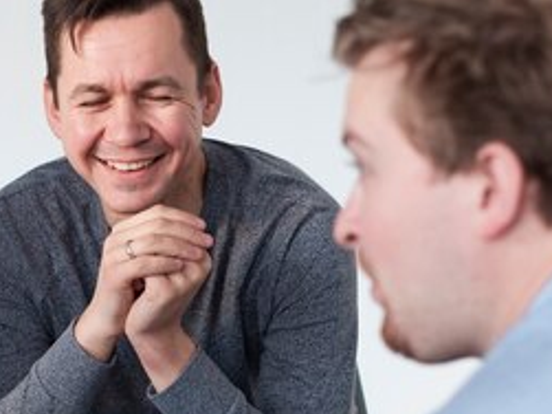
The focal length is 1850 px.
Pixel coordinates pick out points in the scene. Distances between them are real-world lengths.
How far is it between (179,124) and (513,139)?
40.2 inches

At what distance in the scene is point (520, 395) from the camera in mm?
1183

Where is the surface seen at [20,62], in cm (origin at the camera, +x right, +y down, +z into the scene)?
(-69, -39, 500)

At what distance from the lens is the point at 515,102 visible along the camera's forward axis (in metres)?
1.36

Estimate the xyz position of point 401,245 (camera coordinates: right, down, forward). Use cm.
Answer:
(9, 3, 139)

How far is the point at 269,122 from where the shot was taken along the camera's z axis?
4.56 metres

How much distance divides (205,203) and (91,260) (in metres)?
0.17

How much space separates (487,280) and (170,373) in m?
0.84

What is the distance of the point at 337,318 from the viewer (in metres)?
2.31

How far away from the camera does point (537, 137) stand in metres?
1.36

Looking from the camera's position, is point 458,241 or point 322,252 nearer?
point 458,241

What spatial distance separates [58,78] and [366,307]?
2.20 m

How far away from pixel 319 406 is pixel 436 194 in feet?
3.01

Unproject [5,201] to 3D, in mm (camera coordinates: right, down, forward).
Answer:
(-357, -7, 2428)

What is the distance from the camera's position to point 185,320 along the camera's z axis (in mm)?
2362

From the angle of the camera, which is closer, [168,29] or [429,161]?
[429,161]

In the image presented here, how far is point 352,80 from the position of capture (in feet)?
4.73

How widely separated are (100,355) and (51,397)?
3.0 inches

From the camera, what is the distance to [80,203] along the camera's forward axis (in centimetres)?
244

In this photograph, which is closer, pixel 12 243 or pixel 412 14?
pixel 412 14

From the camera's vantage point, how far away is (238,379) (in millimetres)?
2361
